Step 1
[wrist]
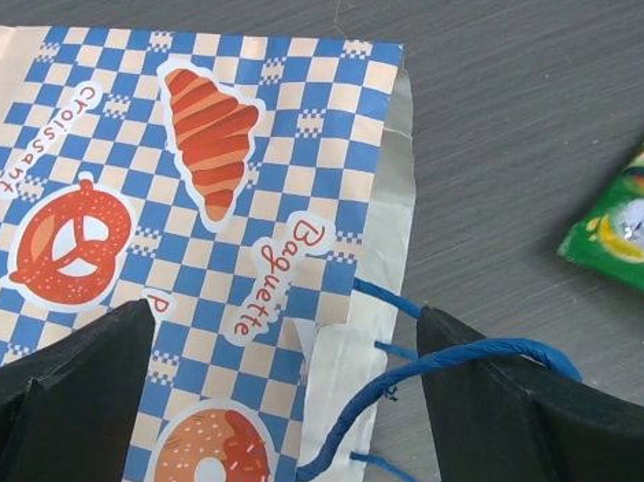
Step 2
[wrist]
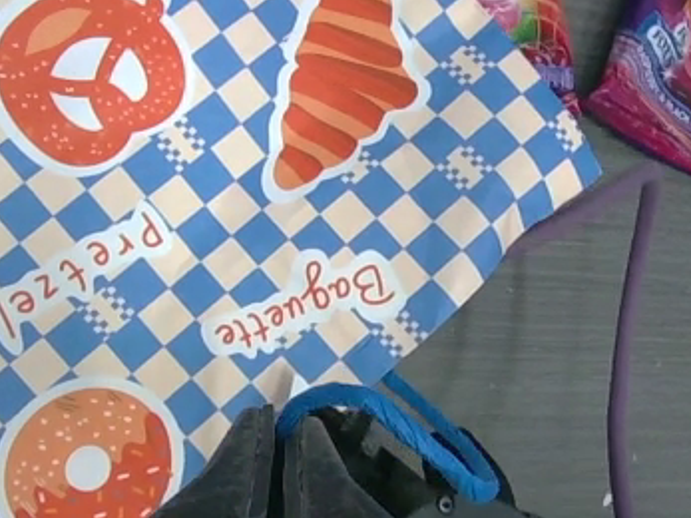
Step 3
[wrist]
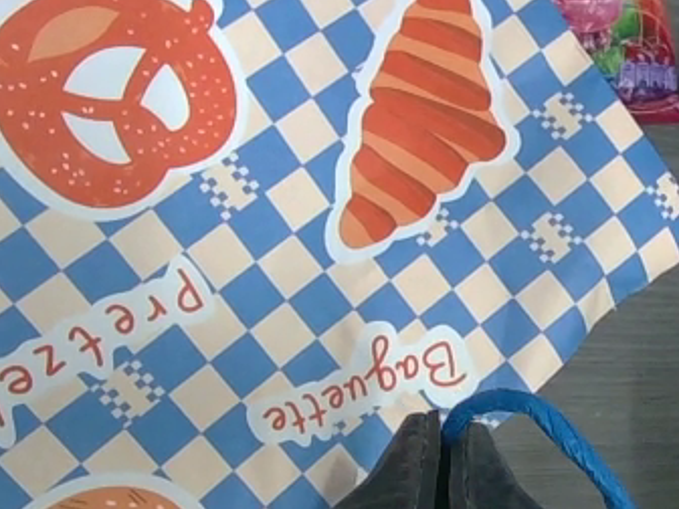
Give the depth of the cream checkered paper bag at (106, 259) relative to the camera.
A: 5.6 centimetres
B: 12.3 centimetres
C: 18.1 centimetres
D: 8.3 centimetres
C: 18.1 centimetres
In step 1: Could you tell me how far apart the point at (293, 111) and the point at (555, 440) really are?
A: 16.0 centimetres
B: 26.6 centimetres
A: 16.0 centimetres
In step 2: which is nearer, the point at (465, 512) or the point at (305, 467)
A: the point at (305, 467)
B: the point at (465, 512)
A: the point at (305, 467)
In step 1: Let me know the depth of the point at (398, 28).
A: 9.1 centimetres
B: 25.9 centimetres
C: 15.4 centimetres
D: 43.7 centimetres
D: 43.7 centimetres
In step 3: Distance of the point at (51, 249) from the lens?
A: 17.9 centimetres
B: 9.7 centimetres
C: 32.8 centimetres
A: 17.9 centimetres
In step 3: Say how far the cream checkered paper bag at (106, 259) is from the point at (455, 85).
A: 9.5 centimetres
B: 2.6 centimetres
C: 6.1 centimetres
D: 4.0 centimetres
A: 9.5 centimetres
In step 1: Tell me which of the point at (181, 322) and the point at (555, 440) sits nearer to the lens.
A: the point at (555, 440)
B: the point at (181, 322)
A: the point at (555, 440)
